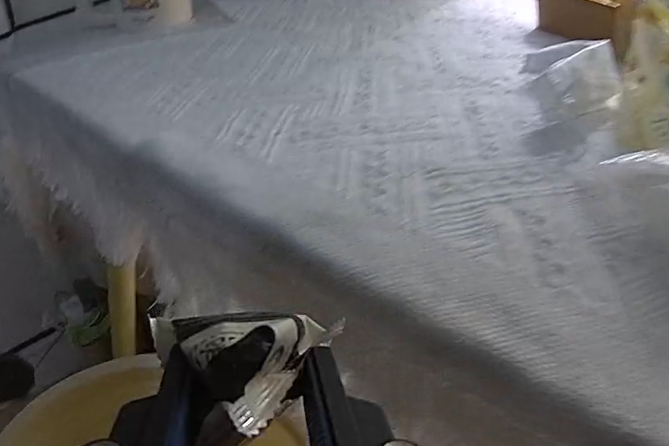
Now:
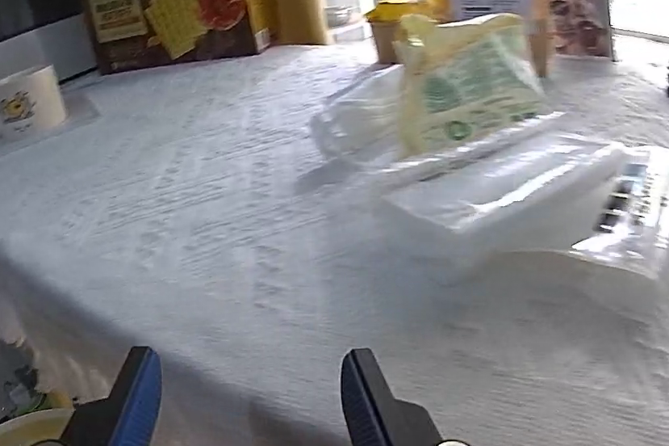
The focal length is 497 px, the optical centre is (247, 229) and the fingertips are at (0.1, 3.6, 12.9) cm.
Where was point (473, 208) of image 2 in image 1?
out of view
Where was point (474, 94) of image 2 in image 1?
out of view
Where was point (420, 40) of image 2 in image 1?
out of view
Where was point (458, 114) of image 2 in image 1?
out of view
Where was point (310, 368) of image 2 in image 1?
[627, 370]
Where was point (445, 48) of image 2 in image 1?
out of view
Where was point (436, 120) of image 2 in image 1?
[666, 113]
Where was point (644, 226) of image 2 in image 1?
out of view
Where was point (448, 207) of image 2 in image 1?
out of view
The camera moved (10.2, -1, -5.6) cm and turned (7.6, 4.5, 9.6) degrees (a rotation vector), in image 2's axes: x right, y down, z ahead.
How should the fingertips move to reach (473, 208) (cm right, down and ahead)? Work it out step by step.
Same point in image 1: out of view, so can't triangulate
Depth: about 19.2 cm
Right of the camera: about 9.4 cm
Down from the camera: about -0.9 cm
From the fingertips = (right, down, depth) - fingertips = (9.4, -0.9, 19.2) - (0.1, 3.6, 12.9) = (9.3, -4.5, 6.3) cm
Would the fingertips close on that exact spot? no
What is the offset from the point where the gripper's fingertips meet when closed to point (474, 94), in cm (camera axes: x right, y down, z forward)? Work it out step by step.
Same point in image 1: out of view, so can't triangulate
Depth: about 28.9 cm
Right of the camera: about 14.7 cm
Down from the camera: about -8.8 cm
From the fingertips = (right, down, depth) - fingertips = (14.7, -8.8, 28.9) - (0.1, 3.6, 12.9) = (14.6, -12.4, 16.0) cm
Would the fingertips close on that exact spot? no
